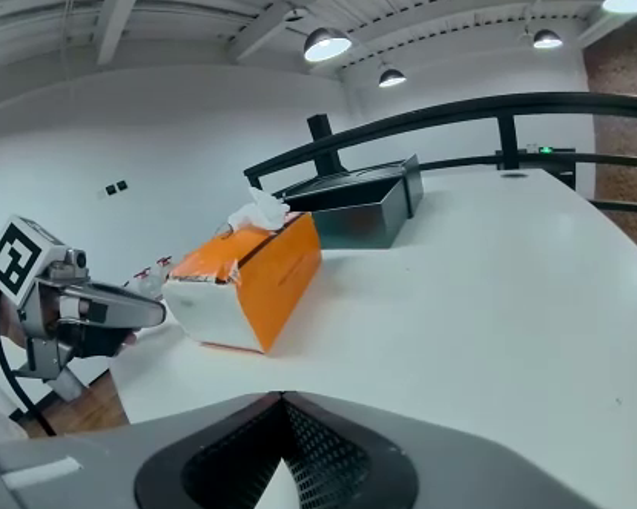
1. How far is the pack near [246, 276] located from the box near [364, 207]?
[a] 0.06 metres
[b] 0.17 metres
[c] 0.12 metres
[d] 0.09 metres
[b] 0.17 metres
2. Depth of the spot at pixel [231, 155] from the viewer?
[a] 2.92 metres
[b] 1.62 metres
[a] 2.92 metres
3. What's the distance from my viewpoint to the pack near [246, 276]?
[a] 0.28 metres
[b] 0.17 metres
[b] 0.17 metres
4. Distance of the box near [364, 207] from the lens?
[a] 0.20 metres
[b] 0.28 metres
[b] 0.28 metres
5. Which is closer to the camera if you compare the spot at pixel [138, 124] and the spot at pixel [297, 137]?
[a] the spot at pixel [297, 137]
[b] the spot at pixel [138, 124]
[b] the spot at pixel [138, 124]
